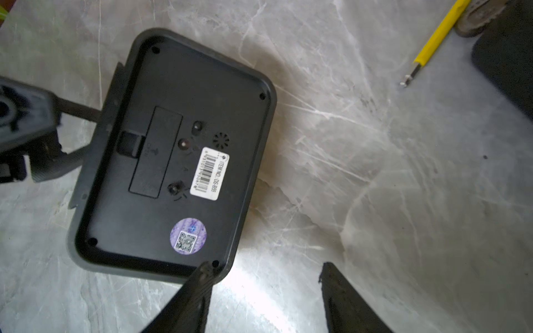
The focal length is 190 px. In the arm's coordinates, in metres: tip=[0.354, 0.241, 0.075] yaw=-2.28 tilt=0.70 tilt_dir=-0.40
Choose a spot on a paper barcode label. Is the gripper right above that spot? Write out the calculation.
Paper barcode label: at (211, 167)
Going straight down, the gripper lands at: (286, 246)
Offset right in the image: about -0.046 m
Offset up in the image: about 0.057 m
Image right, in the arm's axes = (cos(yaw), sin(yaw)) = (cos(-2.28), sin(-2.28)) = (-0.651, -0.759)
Image up, in the arm's axes = (-sin(yaw), cos(yaw)) = (0.759, -0.651)
Move = offset right * image right + offset up * image up = -0.046 * (-0.651, -0.759) + 0.057 * (0.759, -0.651) = (0.073, -0.002) m
Goal = tip + move = (0.354, 0.241) + (0.073, -0.002) = (0.427, 0.239) m
Length of the move = sqrt(0.073^2 + (-0.002)^2) = 0.073 m
Lined up (within 0.02 m)? 0.073 >= 0.02, so no
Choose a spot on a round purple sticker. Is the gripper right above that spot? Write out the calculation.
Round purple sticker: at (187, 234)
Going straight down, the gripper lands at: (286, 246)
Offset right in the image: about -0.060 m
Offset up in the image: about 0.013 m
Image right, in the arm's axes = (cos(yaw), sin(yaw)) = (cos(-2.28), sin(-2.28)) = (-0.651, -0.759)
Image up, in the arm's axes = (-sin(yaw), cos(yaw)) = (0.759, -0.651)
Move = offset right * image right + offset up * image up = -0.060 * (-0.651, -0.759) + 0.013 * (0.759, -0.651) = (0.049, 0.037) m
Goal = tip + move = (0.354, 0.241) + (0.049, 0.037) = (0.403, 0.278) m
Length of the move = sqrt(0.049^2 + 0.037^2) = 0.061 m
Lined up (within 0.02 m)? 0.061 >= 0.02, so no
